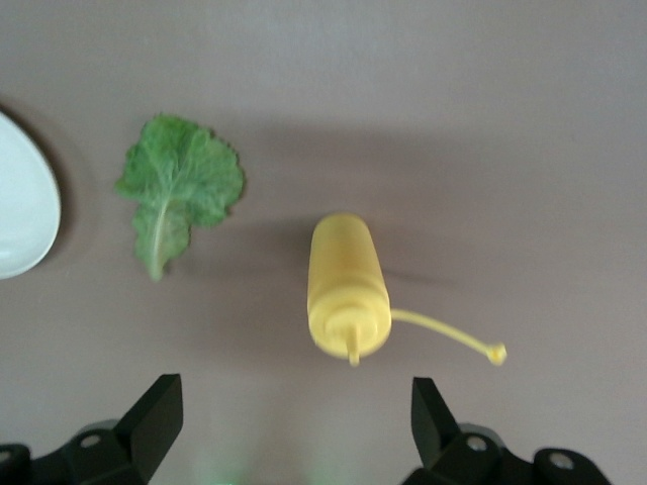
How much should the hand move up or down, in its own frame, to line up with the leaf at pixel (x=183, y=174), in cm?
Move 10.3cm up.
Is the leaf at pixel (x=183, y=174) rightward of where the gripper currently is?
no
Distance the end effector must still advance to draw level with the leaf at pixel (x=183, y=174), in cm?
Roughly 24.6cm ahead of the tips.
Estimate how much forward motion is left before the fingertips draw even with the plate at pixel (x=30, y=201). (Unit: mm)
262mm ahead.
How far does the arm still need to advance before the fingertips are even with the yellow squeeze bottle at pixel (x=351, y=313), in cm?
About 11.5cm along the axis.
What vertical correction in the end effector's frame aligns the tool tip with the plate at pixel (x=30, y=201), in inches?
It's 3.0in up in the gripper's frame.
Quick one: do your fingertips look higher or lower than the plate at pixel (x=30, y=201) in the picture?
In the picture, the fingertips appear lower than the plate at pixel (x=30, y=201).
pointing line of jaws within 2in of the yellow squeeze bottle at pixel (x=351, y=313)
yes
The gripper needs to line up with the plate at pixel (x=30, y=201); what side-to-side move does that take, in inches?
Probably 11.9in to the left.
